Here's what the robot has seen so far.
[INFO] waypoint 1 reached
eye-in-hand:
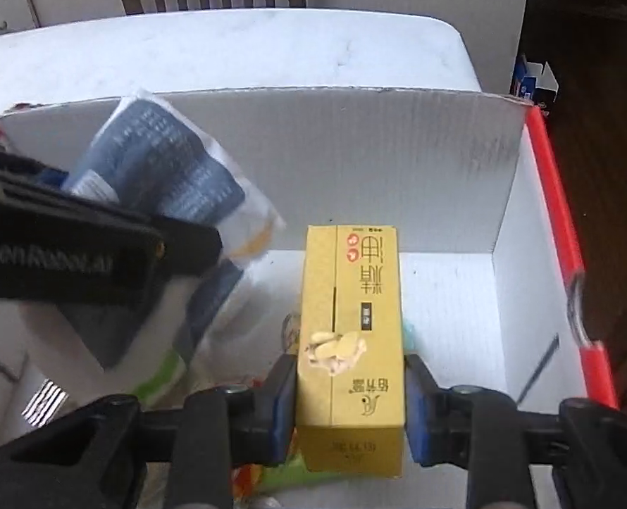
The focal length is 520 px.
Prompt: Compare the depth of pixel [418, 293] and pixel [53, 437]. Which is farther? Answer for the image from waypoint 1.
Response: pixel [418, 293]

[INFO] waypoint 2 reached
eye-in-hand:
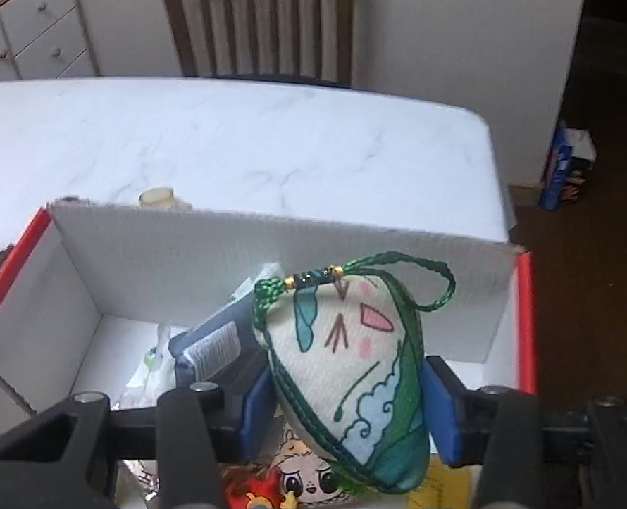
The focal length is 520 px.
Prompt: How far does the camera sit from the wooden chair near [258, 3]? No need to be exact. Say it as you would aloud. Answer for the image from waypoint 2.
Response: ninety-eight centimetres

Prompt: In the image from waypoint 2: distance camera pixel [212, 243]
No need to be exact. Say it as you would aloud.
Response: twenty-seven centimetres

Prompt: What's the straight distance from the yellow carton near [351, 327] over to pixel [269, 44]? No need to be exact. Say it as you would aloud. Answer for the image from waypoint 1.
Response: thirty-five centimetres

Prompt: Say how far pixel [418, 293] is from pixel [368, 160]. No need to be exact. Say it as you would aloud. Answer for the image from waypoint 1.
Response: seven centimetres

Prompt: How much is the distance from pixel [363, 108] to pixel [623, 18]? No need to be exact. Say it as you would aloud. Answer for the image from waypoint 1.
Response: two hundred fourteen centimetres

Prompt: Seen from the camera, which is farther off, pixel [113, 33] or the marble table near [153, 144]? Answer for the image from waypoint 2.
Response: pixel [113, 33]

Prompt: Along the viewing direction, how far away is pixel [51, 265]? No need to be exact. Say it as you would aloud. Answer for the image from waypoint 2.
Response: twenty-eight centimetres

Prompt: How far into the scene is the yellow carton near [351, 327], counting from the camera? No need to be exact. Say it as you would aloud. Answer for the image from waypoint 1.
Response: thirteen centimetres

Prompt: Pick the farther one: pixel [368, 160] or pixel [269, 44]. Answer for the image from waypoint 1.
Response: pixel [269, 44]

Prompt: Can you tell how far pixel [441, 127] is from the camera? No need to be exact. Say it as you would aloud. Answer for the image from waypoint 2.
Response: forty-eight centimetres

